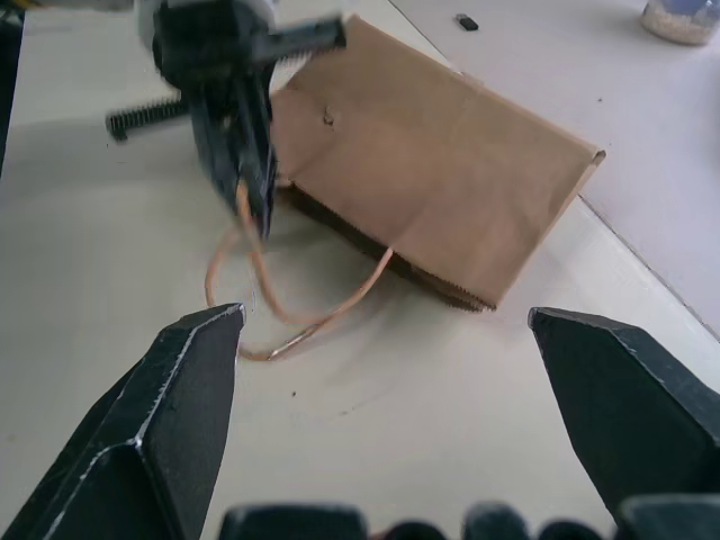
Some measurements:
Operator: What is the distance between the camera and the spot at pixel (465, 135)? Round it. Answer in a sentence.
Robot: I'd estimate 28 cm.
Operator: What is the distance between the camera and the spot at pixel (303, 83)? Round it. Answer in a sentence.
Robot: I'd estimate 30 cm.
Operator: What is the distance between the camera and the spot at pixel (567, 354)? Round it. Answer in a sentence.
Robot: I'd estimate 9 cm.
Operator: What is the distance between the camera and the spot at pixel (349, 243)? Round it. Answer in a sentence.
Robot: I'd estimate 28 cm.
